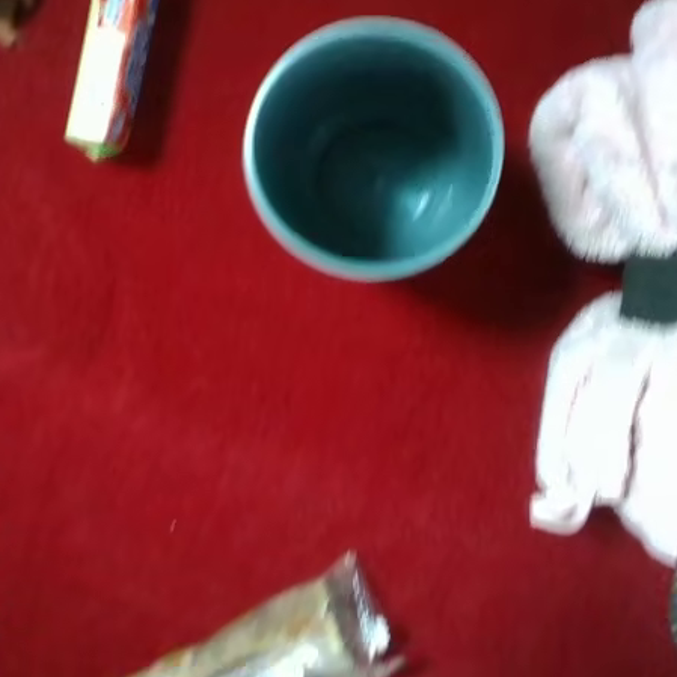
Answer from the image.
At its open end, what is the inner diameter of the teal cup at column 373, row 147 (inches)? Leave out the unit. 2.6
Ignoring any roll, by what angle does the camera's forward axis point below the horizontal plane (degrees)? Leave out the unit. 84
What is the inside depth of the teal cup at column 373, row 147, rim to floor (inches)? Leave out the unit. 4.5
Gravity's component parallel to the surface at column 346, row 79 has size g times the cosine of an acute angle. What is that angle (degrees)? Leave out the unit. 5
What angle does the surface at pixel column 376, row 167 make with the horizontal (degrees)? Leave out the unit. 4
